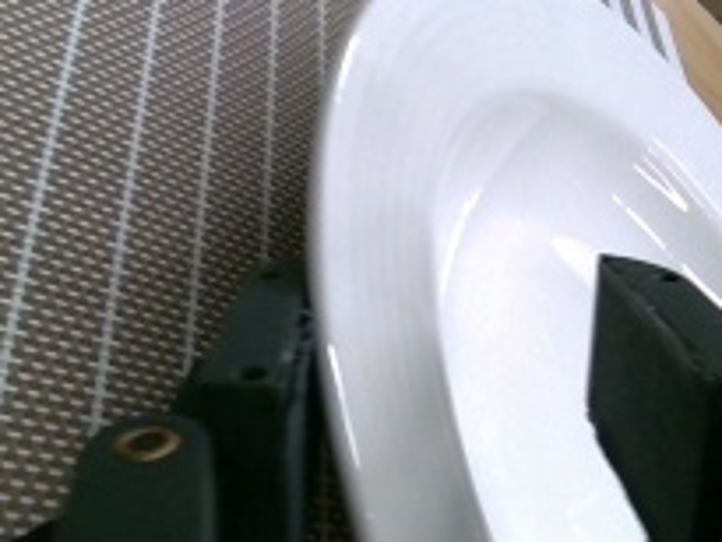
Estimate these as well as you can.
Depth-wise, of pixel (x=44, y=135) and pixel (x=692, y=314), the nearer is pixel (x=692, y=314).
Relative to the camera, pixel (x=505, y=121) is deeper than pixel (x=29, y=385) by 0.07 metres.
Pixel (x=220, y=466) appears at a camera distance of 0.07 metres.
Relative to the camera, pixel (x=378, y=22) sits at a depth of 0.12 metres.
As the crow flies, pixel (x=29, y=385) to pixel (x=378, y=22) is 0.07 metres.
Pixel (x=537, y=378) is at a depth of 0.17 metres.
